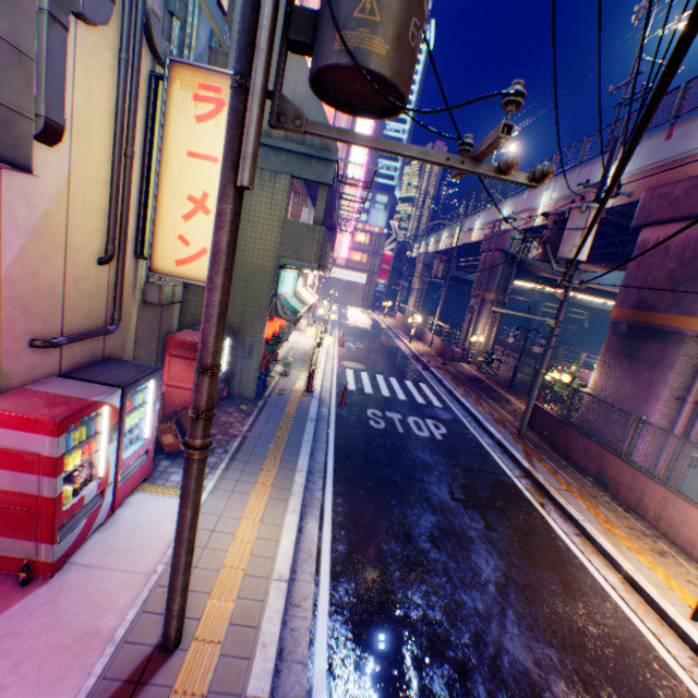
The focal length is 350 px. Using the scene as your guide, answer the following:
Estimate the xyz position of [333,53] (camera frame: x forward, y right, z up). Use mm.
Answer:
(2414, -109, 2041)

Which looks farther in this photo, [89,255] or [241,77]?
[89,255]

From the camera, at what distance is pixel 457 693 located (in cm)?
409

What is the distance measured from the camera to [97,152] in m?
4.80

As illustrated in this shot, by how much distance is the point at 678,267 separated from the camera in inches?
412

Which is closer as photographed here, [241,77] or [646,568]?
[241,77]

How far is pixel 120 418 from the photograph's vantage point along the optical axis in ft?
16.4

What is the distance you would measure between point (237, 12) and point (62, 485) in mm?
10705

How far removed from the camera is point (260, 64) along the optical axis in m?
2.53

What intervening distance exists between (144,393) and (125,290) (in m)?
1.83

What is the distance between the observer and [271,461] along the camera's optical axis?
7.59 metres

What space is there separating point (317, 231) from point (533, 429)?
34.9 feet

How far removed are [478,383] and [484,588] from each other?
14264 mm

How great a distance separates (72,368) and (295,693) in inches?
200

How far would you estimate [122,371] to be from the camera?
5426 millimetres

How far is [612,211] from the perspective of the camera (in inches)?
625

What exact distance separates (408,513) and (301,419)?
409cm

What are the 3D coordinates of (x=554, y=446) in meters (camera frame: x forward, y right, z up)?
(11.90, 7.01, -3.33)

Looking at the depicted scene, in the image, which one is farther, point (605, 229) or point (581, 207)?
point (605, 229)

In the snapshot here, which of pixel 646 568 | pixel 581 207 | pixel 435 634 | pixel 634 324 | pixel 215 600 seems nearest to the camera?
pixel 215 600

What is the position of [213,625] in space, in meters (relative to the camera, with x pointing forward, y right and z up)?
(4.05, -1.58, -3.21)

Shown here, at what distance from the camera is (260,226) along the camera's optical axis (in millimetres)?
9719

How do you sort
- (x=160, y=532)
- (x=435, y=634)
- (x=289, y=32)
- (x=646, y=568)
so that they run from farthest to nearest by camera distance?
1. (x=646, y=568)
2. (x=160, y=532)
3. (x=435, y=634)
4. (x=289, y=32)
